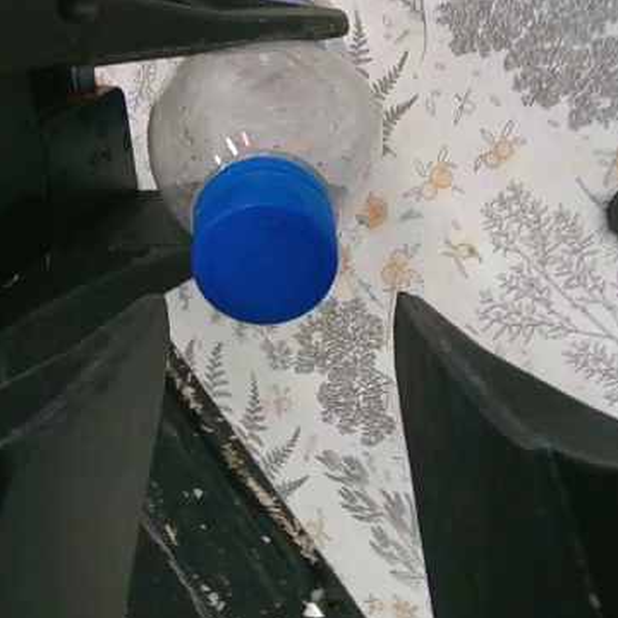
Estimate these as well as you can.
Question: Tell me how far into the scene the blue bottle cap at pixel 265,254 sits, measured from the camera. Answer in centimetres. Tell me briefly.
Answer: Around 13.0 centimetres.

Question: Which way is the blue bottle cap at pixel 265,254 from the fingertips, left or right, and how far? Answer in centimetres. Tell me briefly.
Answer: Should be 0.3 centimetres left.

